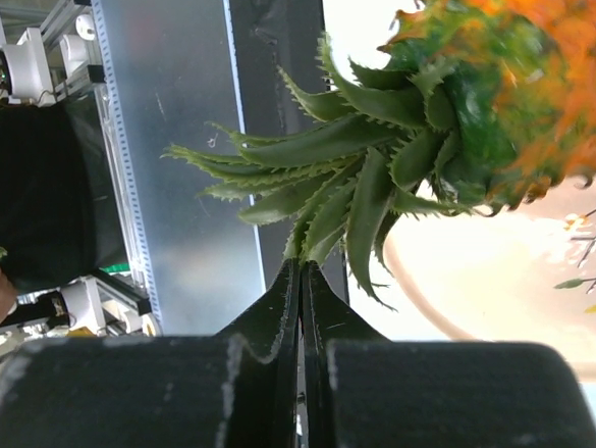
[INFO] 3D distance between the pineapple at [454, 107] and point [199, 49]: 38.2cm.
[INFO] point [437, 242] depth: 27.7cm.
